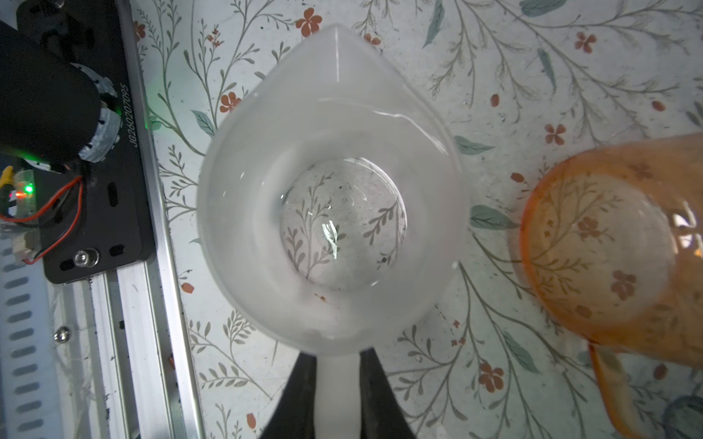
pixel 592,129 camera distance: 157 mm.
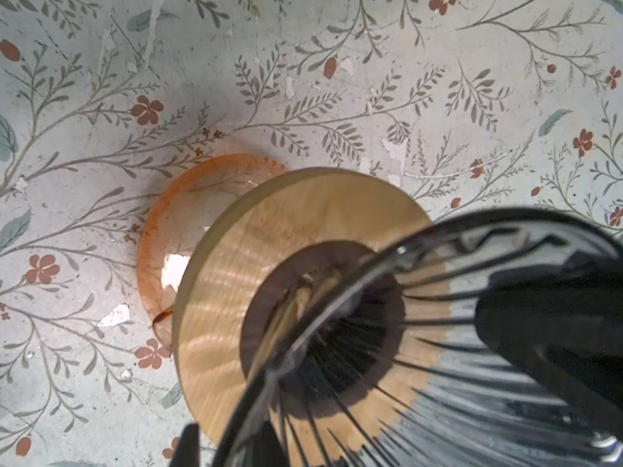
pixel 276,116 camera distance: 226 mm.
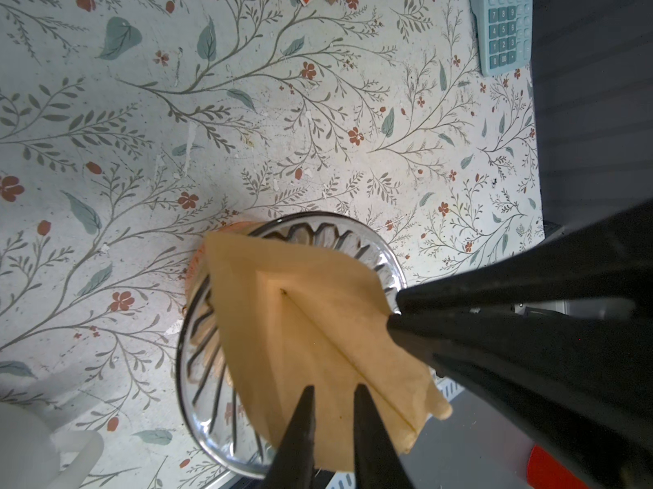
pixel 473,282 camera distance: 82 mm.
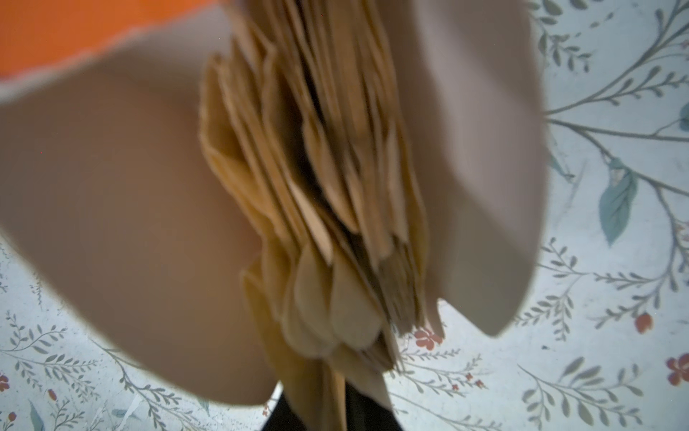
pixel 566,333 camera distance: 130 mm.
